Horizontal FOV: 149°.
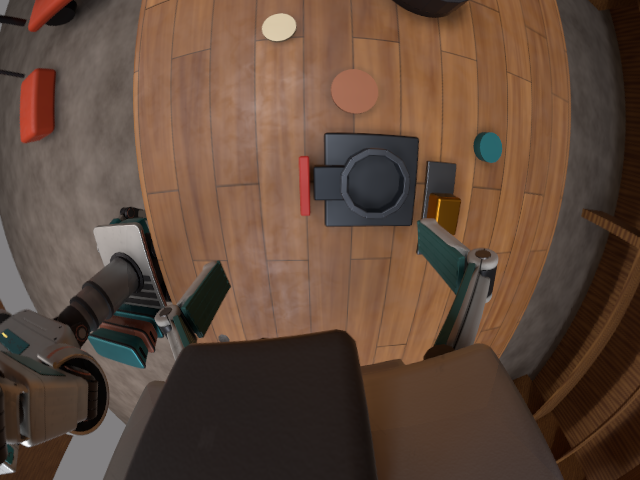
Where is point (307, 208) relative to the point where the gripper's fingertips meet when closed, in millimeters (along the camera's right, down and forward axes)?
(-18, -58, 192)

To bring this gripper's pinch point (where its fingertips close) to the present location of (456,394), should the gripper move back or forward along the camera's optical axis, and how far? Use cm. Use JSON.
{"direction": "back", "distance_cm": 13.6}

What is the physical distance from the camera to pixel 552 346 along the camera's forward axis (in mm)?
2062

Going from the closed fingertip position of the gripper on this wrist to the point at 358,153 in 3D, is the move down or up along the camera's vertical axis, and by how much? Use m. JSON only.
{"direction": "up", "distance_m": 0.140}

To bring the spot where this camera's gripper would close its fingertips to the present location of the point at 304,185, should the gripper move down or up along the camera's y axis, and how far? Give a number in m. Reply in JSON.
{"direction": "up", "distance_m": 0.090}

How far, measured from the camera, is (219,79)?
328mm

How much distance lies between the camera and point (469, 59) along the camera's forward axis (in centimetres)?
30.8

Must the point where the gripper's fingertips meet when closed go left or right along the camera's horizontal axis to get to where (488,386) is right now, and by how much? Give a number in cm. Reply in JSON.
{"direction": "right", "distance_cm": 3.5}

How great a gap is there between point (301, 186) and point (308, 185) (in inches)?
0.40

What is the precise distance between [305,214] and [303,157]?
8.5 centimetres

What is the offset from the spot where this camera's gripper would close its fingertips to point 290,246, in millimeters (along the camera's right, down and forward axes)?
(-53, 1, 278)

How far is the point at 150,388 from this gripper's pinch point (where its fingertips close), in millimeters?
135

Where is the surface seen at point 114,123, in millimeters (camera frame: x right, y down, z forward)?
(-1281, -726, 1035)

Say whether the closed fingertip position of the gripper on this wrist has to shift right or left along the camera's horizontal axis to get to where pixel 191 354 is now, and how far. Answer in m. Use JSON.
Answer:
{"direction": "left", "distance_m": 0.021}

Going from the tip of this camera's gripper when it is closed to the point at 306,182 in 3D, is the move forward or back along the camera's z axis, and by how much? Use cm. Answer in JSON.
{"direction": "forward", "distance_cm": 17.6}

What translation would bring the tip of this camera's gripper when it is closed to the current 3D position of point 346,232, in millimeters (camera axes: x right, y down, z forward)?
(49, -25, 269)

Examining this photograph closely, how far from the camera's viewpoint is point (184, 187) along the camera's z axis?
1.313 feet

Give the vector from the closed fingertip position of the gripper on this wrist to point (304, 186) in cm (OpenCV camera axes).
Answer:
(-2.1, -8.9, 17.8)

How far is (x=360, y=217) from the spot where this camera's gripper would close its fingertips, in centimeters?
25.9
